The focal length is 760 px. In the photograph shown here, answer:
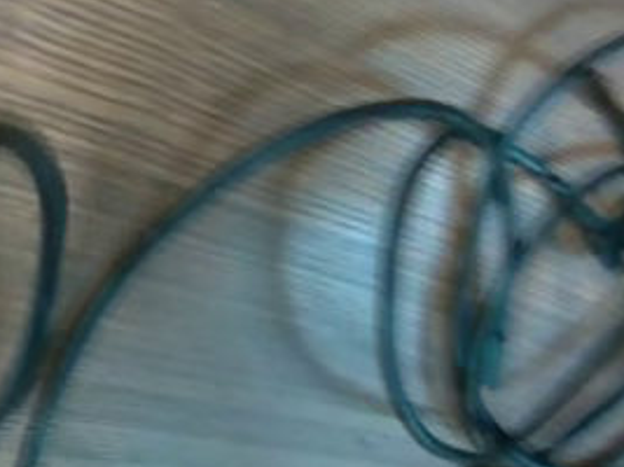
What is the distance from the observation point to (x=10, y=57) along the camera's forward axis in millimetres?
181

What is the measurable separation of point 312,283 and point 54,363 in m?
0.086

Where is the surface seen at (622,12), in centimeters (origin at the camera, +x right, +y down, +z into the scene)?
(11.0, -7.9, 28.7)

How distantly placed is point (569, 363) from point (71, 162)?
0.231 m

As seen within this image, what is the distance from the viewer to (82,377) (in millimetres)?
218

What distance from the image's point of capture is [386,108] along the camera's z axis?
24.5cm

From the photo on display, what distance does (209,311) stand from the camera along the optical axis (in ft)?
0.768

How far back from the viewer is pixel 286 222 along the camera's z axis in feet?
0.783

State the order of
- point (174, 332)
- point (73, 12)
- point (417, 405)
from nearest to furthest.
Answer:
1. point (73, 12)
2. point (174, 332)
3. point (417, 405)

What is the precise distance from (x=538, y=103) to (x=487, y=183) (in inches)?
1.31

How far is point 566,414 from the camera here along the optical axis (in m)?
0.346

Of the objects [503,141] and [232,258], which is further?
[503,141]

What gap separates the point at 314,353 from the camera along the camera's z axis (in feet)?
0.858

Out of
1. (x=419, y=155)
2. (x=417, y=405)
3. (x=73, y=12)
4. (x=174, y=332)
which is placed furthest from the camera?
(x=417, y=405)

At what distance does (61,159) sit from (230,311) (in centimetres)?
7.4

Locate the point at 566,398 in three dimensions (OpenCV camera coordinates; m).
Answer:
(0.108, 0.071, 0.341)

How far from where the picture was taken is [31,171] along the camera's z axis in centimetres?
19.2

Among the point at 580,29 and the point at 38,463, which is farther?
the point at 580,29

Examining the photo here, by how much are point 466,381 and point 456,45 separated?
12.8 centimetres

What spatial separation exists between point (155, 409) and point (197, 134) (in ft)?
0.289

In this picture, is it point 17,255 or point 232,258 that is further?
point 232,258

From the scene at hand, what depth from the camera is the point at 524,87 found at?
27.3 cm

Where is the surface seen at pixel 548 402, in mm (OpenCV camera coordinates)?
(98, 72, 336)
